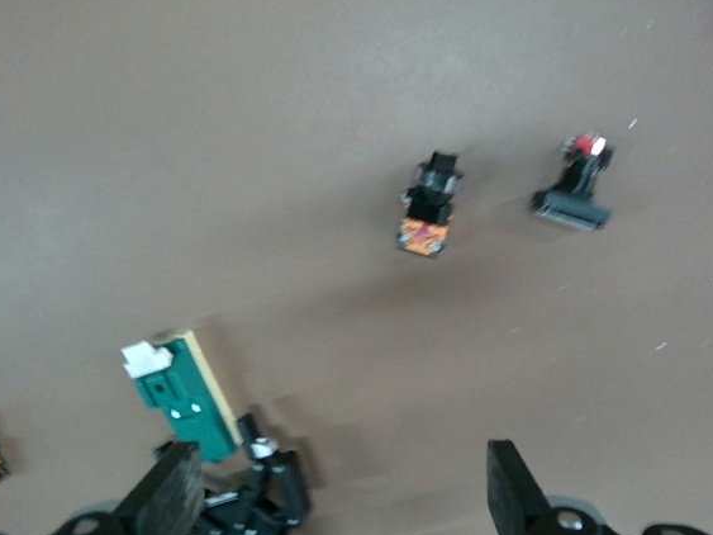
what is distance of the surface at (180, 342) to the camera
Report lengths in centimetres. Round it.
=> ~43 centimetres
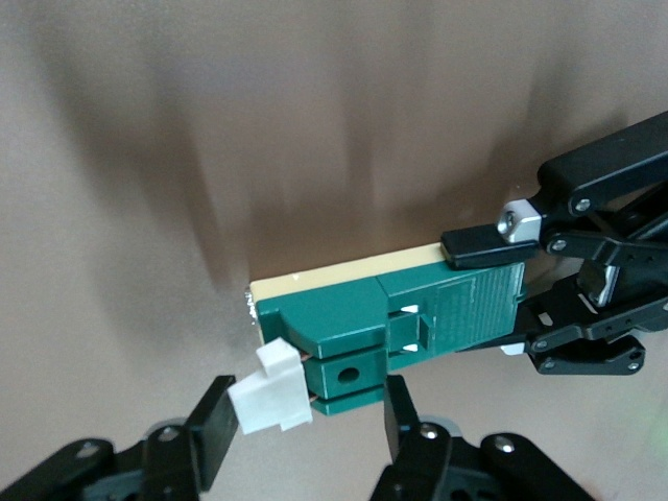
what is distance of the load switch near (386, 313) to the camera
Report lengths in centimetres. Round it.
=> ~16 centimetres
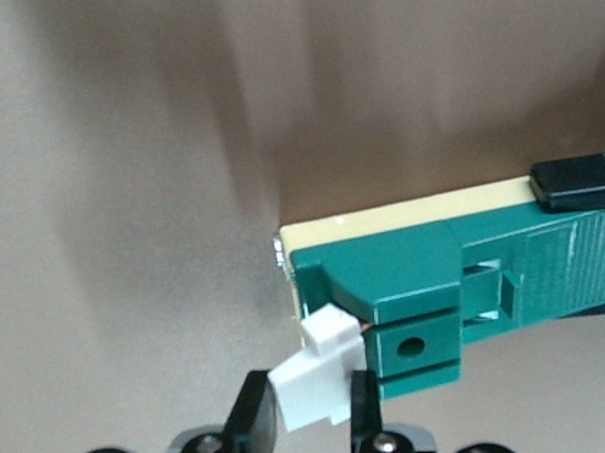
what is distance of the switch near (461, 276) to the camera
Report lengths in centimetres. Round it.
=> ~17 centimetres
